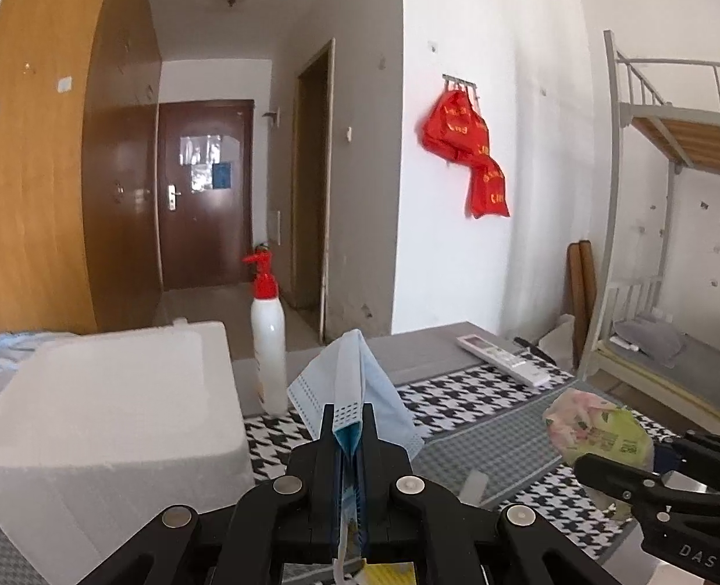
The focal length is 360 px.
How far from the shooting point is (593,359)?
1.321m

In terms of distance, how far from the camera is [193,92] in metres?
3.057

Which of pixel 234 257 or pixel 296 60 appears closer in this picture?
pixel 296 60

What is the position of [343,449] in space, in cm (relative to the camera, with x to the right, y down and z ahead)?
(-0.5, 4.5, 9.5)

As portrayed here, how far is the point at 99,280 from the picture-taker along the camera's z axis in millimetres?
1231

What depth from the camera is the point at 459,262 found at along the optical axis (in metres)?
1.685

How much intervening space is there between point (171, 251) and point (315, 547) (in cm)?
391.7

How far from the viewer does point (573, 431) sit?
6.78 inches

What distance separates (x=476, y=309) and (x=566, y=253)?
86.4 cm

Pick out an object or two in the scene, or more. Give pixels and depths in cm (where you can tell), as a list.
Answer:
- folded blue face mask (350,382): 11.6 cm
- white foam box (111,411)

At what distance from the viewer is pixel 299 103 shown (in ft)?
8.334

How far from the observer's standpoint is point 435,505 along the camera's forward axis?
0.068 m

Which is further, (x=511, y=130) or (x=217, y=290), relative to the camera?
(x=217, y=290)

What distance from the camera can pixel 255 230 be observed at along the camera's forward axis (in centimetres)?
377.9

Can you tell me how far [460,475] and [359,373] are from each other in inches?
11.20

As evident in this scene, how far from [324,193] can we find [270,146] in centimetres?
158.3

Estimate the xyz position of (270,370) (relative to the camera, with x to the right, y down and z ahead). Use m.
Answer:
(-0.105, 0.091, 0.404)

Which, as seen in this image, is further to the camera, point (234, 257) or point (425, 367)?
point (234, 257)
